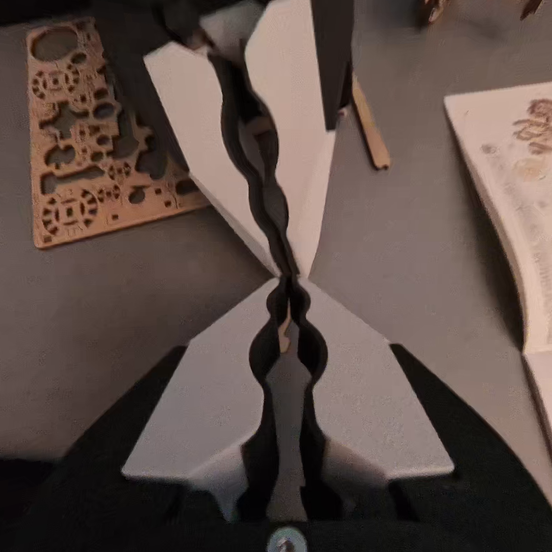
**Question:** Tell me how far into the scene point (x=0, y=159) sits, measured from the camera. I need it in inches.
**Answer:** 8.8 inches or so.

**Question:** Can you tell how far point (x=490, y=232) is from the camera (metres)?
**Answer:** Close to 0.174 metres.

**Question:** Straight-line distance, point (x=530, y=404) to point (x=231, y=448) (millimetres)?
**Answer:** 145 millimetres or so.

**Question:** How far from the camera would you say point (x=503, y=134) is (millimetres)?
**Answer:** Close to 189 millimetres.

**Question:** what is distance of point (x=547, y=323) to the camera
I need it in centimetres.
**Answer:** Roughly 14.6 centimetres from the viewpoint.

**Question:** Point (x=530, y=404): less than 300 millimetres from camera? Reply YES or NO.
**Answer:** YES

